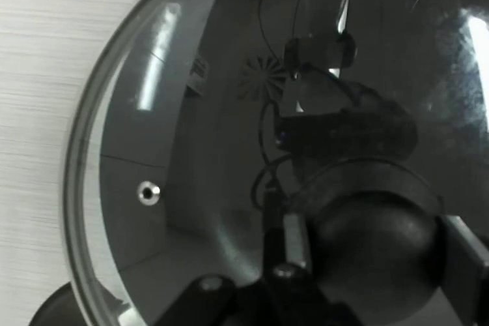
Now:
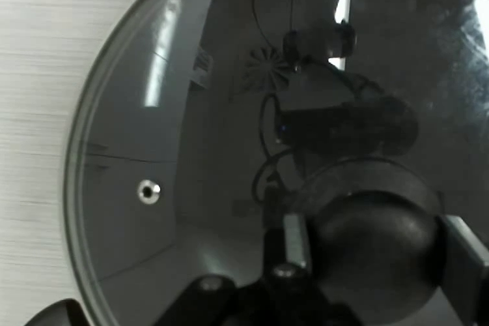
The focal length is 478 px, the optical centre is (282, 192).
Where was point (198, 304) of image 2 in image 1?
on the gripper
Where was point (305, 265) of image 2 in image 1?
on the gripper
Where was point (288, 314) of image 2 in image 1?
on the gripper
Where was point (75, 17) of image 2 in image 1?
out of view
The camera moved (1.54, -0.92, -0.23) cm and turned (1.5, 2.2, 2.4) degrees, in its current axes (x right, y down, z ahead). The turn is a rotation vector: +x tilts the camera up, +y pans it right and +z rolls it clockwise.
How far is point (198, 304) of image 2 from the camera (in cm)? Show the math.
Match in image 1: it moves with the camera, so can't triangulate
Estimated depth: about 11.0 cm
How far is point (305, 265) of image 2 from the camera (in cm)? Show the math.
Match in image 1: it moves with the camera, so can't triangulate
Estimated depth: about 13.0 cm
